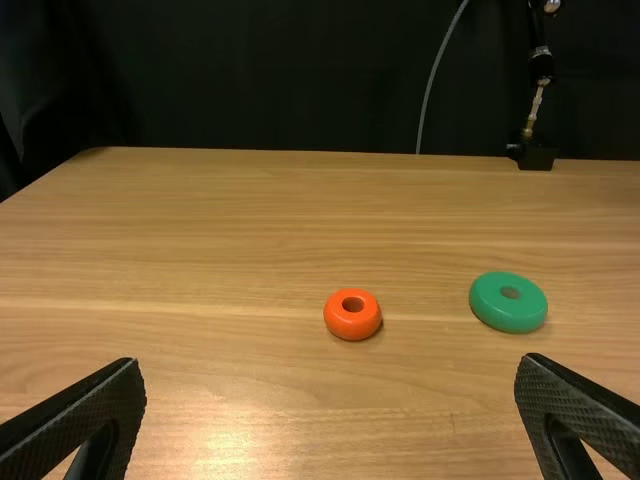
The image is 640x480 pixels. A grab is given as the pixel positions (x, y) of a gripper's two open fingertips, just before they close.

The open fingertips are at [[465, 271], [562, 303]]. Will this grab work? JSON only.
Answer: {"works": false, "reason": "slips"}

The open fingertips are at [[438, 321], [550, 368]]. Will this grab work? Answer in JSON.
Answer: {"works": false, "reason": "misses"}

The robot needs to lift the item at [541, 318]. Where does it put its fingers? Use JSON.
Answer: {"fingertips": [[456, 289], [557, 326]]}

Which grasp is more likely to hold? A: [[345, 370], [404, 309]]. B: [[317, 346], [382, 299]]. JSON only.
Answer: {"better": "B", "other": "slips"}

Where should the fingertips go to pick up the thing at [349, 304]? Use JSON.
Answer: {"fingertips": [[310, 317], [393, 325]]}

